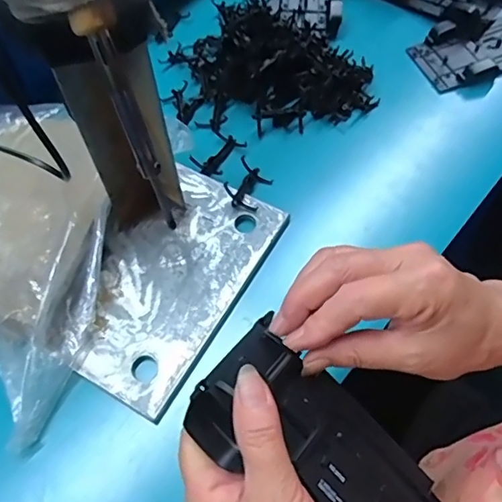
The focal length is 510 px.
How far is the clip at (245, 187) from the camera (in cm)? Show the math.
Edges: (258, 168), (232, 206)
True size: about 4.1 cm
Size in the image = sqrt((258 - 232)^2 + (206 - 168)^2) = 46 px
Depth = focal length * true size / size in the image = 510 * 4.1 / 46 = 45.5 cm
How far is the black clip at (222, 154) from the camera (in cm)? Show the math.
Edges: (199, 168), (246, 143)
True size: about 4.9 cm
Size in the image = sqrt((246 - 199)^2 + (168 - 143)^2) = 53 px
Depth = focal length * true size / size in the image = 510 * 4.9 / 53 = 47.2 cm
